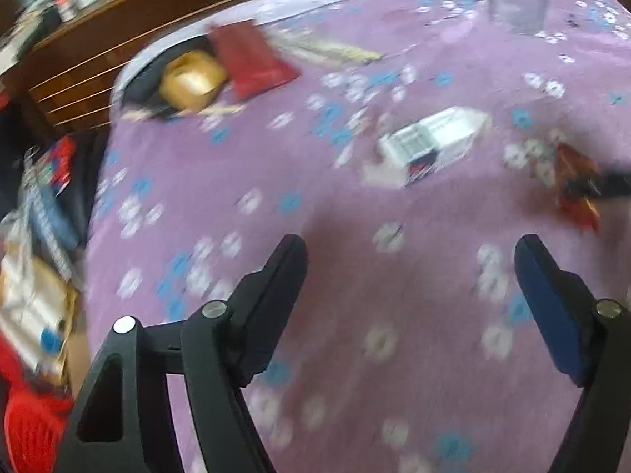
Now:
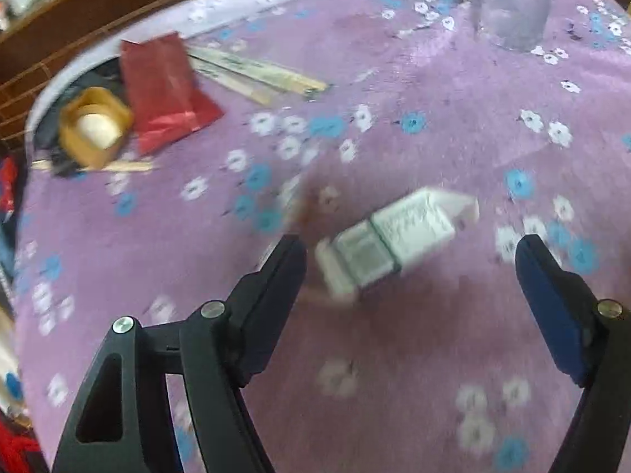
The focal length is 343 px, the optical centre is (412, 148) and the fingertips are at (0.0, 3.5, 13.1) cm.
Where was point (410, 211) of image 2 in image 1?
[444, 118]
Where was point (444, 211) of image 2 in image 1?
[469, 120]
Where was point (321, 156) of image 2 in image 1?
[378, 96]
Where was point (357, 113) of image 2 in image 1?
[405, 70]
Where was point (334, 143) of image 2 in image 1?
[387, 88]
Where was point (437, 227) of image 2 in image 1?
[463, 128]
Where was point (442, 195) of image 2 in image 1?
[467, 111]
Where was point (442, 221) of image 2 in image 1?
[467, 124]
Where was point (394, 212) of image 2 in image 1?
[433, 119]
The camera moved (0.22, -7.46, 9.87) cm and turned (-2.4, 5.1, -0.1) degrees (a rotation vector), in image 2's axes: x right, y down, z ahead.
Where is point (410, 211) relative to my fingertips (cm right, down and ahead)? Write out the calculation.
Match in image 1: (444, 118)
Lens distortion: small
Without the rotation = (444, 118) rotated by (2.4, -5.1, 0.1) degrees = (414, 104)
Parallax in y = 104 - 211 = -107 px
Pixels from centre = 104 - 148 = -44 px
Depth = (focal length × move down - pixels from centre × move ahead) / parallax = (343 × (-7.46) - (-44) × 9.87) / (-107) = (-2558.78 - (-434.28)) / (-107) = -2124.5 / (-107) = 19.9 cm
Right of the camera = (x - centre x) × depth / focal length = (410 - 412) × 19.9 / 343 = -0.1 cm
Down from the camera = (y - centre y) × depth / focal length = (211 - 148) × 19.9 / 343 = 3.7 cm
Offset = (right, down, depth) - fingertips = (-0.1, 3.7, 19.9) - (0.0, 3.5, 13.1) = (-0.1, 0.2, 6.8) cm
Between the fingers? no
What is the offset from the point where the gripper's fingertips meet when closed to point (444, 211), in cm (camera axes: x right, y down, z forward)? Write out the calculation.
Match in image 1: (469, 120)
Lens distortion: small
Without the rotation = (469, 120) rotated by (2.4, -5.1, 0.1) degrees = (438, 106)
Parallax in y = 106 - 211 = -105 px
Pixels from centre = 106 - 148 = -42 px
Depth = (focal length × move down - pixels from centre × move ahead) / parallax = (343 × (-7.46) - (-42) × 9.87) / (-105) = (-2558.78 - (-414.54)) / (-105) = -2144.24 / (-105) = 20.4 cm
Right of the camera = (x - centre x) × depth / focal length = (444 - 412) × 20.4 / 343 = 1.9 cm
Down from the camera = (y - centre y) × depth / focal length = (211 - 148) × 20.4 / 343 = 3.7 cm
Offset = (right, down, depth) - fingertips = (1.9, 3.7, 20.4) - (0.0, 3.5, 13.1) = (1.9, 0.2, 7.3) cm
Between the fingers? no
